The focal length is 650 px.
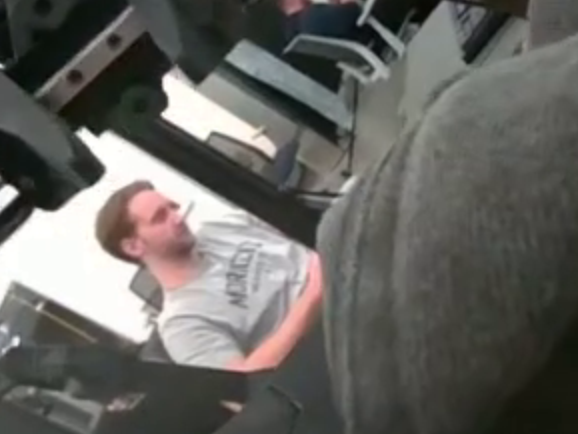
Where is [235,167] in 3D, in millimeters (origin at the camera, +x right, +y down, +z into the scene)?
(-59, -55, 720)

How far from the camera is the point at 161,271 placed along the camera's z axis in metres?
1.688

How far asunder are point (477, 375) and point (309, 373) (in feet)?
0.069

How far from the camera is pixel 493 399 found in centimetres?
6.4

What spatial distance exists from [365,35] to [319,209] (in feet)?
10.743

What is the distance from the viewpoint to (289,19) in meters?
4.004

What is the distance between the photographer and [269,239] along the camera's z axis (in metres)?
1.869

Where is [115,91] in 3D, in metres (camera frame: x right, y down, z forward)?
(-0.071, -0.052, 0.266)

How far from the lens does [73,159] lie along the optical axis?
242mm

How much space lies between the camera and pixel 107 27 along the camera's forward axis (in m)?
0.249

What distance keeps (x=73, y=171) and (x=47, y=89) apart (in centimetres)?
3.3

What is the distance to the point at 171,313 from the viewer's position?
64.81 inches

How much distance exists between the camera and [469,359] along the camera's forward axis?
6.5 centimetres

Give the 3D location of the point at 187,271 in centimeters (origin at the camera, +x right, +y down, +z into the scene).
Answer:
(-27.3, 14.6, 174.5)

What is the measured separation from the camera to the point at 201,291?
1.691 meters
